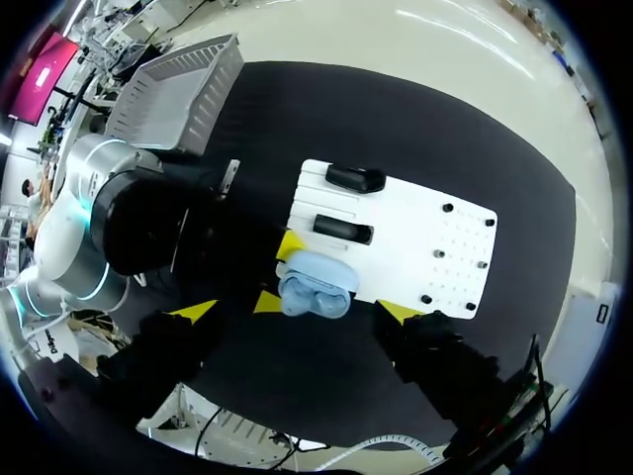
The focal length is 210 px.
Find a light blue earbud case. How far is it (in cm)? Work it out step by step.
Location: (316, 287)
Edge pixels: (280, 276), (350, 300)
Size in pixels = √((350 − 280)² + (300 − 276)²) = 74 px
Real size ≈ 4.8 cm
Depth = focal length × real size ÷ size in pixels = 210 × 4.8 ÷ 74 = 13.6 cm
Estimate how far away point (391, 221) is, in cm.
24.0
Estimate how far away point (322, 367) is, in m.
0.253
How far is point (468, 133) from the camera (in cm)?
22.6
